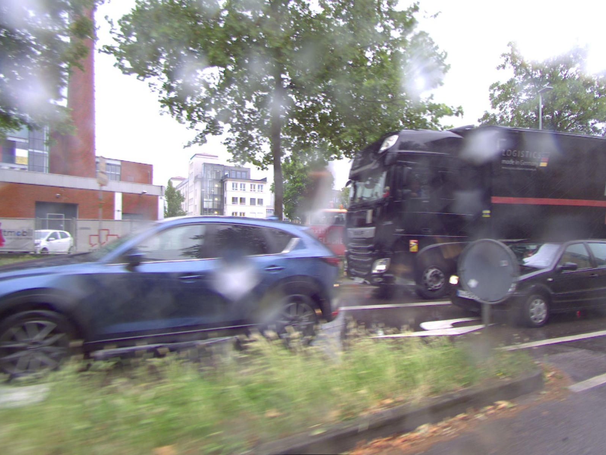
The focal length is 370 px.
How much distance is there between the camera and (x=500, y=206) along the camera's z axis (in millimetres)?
8959

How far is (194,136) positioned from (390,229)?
32.7ft

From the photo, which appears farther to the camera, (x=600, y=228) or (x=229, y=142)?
(x=229, y=142)

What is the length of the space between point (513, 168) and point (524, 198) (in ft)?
2.71

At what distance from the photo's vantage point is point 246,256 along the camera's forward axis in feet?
14.7

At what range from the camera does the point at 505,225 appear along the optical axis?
888cm

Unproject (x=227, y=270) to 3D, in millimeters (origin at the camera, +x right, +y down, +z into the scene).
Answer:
(-876, 478, 4366)

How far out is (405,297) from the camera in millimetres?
7770

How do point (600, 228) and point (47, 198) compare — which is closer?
point (600, 228)

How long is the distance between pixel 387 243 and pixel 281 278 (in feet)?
14.6

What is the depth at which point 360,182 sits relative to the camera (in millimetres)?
9293

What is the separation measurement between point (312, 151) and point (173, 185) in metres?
46.7

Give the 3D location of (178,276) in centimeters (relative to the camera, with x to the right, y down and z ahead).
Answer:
(-136, 52, 414)

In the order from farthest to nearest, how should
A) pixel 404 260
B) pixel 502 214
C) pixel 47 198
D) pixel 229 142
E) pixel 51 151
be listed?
pixel 51 151, pixel 47 198, pixel 229 142, pixel 502 214, pixel 404 260

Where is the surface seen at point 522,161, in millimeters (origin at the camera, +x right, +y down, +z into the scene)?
(5433, -1571, 9061)

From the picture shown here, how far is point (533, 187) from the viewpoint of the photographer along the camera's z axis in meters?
9.13

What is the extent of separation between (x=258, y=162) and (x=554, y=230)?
12186 millimetres

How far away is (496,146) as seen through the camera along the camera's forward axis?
894cm

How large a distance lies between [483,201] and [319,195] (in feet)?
96.3

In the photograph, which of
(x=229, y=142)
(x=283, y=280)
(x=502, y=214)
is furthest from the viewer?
(x=229, y=142)

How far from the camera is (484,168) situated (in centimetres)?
897

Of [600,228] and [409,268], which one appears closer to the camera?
[409,268]

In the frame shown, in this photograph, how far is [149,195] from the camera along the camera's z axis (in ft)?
104
